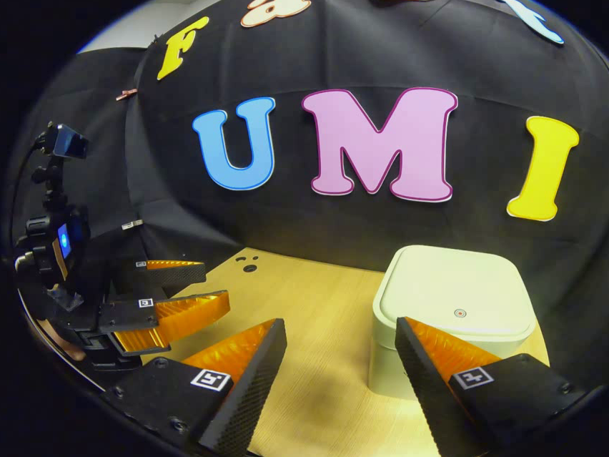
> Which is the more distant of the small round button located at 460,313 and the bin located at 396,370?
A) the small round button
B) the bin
B)
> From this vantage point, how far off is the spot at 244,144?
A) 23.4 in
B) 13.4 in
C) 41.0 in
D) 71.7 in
A)
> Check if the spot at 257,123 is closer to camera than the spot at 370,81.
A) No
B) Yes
A)
